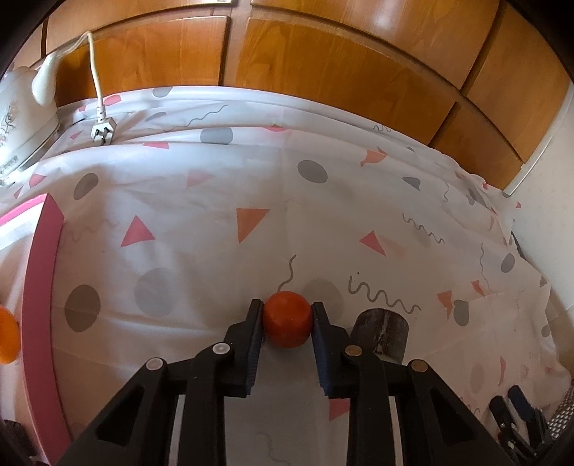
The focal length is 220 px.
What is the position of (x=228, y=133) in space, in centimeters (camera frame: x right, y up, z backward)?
(-5.2, 10.7, -17.8)

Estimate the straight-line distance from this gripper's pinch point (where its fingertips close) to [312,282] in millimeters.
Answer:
27

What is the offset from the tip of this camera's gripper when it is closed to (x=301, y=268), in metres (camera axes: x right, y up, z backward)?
(0.011, 0.022, -0.018)

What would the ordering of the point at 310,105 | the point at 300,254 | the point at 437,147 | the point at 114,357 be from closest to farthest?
the point at 114,357 → the point at 300,254 → the point at 310,105 → the point at 437,147

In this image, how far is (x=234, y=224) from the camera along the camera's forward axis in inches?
6.03

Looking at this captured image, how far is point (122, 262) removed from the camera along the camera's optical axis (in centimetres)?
11.4

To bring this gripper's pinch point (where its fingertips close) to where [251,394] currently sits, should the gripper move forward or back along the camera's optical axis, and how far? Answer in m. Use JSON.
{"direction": "back", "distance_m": 0.034}

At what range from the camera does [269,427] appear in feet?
0.287

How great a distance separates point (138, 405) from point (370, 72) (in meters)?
0.404

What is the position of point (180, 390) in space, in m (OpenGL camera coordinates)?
(-0.038, -0.052, -0.062)

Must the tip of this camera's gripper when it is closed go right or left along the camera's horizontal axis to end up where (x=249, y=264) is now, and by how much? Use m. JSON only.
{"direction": "left", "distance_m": 0.022}

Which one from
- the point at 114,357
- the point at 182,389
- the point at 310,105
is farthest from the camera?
the point at 310,105

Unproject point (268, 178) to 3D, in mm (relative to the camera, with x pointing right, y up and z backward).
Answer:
(-15, 61, -184)

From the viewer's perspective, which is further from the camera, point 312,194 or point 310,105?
point 310,105

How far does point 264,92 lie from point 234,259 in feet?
0.833

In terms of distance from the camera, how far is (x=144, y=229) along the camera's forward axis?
5.15 inches

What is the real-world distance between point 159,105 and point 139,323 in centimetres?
29.0

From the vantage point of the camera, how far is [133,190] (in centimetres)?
14.4

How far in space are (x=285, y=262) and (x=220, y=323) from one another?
5.9 centimetres

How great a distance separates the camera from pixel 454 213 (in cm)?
23.8

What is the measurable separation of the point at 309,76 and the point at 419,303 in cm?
31.6

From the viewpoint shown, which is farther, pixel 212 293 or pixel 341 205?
pixel 341 205

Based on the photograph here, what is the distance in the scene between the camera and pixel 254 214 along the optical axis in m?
0.162

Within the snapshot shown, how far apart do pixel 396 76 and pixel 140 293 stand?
0.407 meters

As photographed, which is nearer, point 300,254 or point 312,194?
point 300,254

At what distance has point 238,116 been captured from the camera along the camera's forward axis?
0.227 meters

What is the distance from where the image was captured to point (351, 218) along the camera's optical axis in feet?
0.610
